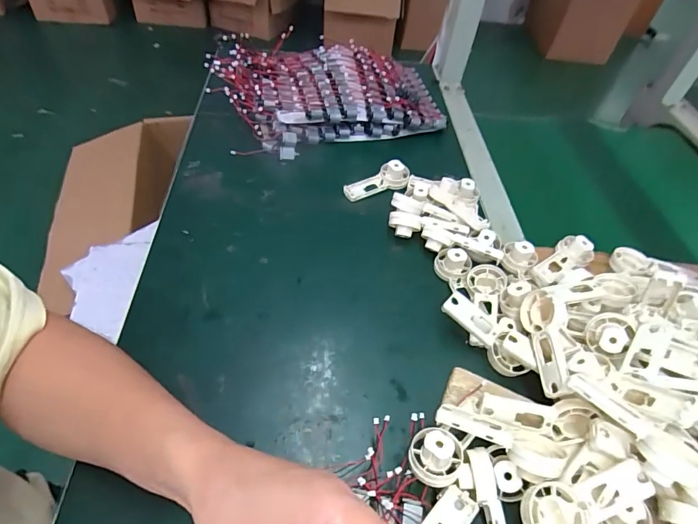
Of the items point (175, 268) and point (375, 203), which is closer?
point (175, 268)

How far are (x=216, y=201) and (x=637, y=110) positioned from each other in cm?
89.3

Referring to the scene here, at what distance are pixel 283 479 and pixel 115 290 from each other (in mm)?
754

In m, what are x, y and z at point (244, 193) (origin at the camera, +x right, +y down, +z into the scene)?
(-0.132, -0.086, 0.531)

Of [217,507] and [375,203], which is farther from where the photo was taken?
[375,203]

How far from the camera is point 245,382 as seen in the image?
37.5cm

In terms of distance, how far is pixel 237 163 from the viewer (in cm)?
56.0

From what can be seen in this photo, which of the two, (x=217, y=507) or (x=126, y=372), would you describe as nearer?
(x=217, y=507)

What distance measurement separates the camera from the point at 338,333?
0.41 meters

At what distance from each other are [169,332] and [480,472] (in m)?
0.30

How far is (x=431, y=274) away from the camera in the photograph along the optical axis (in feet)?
1.55

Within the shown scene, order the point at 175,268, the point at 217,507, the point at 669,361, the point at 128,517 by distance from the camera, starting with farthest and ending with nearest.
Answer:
the point at 175,268 → the point at 669,361 → the point at 128,517 → the point at 217,507

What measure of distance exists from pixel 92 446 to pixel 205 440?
88 millimetres

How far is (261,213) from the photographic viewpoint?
0.51 m

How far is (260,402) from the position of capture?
0.36 meters

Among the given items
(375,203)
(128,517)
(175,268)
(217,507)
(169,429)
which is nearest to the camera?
(217,507)

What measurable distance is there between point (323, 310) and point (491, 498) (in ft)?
0.71

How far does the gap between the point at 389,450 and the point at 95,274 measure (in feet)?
2.42

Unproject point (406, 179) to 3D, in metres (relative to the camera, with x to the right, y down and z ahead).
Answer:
(0.076, -0.110, 0.559)

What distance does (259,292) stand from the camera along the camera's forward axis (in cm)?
43.2

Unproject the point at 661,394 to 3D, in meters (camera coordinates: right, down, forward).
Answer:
(0.227, 0.096, 0.303)

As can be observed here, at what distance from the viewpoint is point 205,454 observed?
0.23 metres

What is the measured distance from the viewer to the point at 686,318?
39.2 cm
